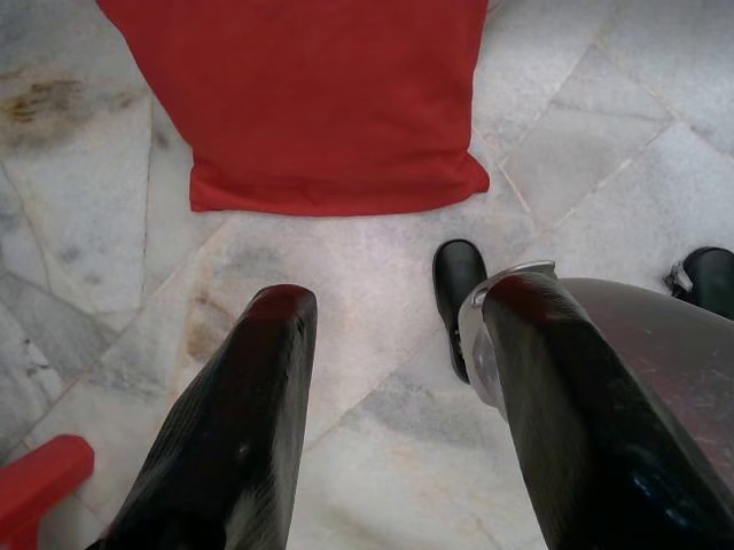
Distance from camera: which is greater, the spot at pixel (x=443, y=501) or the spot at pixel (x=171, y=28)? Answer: the spot at pixel (x=443, y=501)
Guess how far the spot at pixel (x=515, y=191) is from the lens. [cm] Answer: ~60.1cm
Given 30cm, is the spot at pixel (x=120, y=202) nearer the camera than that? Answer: no
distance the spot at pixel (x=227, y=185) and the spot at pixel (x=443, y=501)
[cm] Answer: ~53.0cm
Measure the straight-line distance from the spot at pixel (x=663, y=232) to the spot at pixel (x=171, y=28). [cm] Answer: ~59.3cm
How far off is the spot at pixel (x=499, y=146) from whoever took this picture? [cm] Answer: ~59.6cm
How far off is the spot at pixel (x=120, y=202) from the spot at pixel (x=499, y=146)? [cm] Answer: ~52.9cm
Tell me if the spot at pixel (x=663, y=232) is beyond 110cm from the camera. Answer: no
